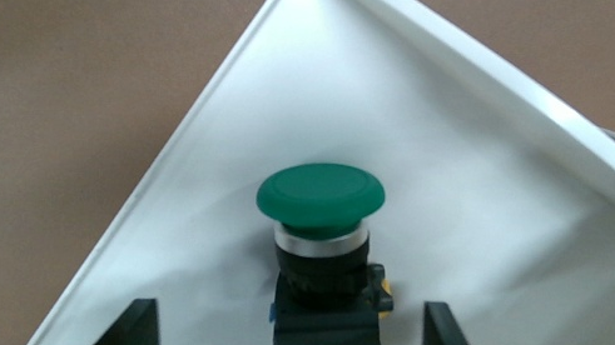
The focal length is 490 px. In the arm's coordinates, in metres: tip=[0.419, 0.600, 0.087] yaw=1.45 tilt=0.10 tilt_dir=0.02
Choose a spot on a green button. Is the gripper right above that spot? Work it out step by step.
Green button: pixel (320, 200)
Spot straight below the gripper: (295, 316)
Error right in the image: about 0.009 m
Error up in the image: about 0.043 m
Image right, in the arm's axes = (cos(yaw), sin(yaw)) = (cos(1.45), sin(1.45)) = (0.121, 0.993)
Image up, in the arm's axes = (-sin(yaw), cos(yaw)) = (-0.993, 0.121)
Move = error right * image right + error up * image up = 0.009 * (0.121, 0.993) + 0.043 * (-0.993, 0.121) = (-0.042, 0.014) m
Goal = tip + move = (0.419, 0.600) + (-0.042, 0.014) = (0.377, 0.614) m
Length of the move = sqrt((-0.042)^2 + 0.014^2) = 0.044 m
Lined up (within 0.02 m)? 0.044 >= 0.02, so no
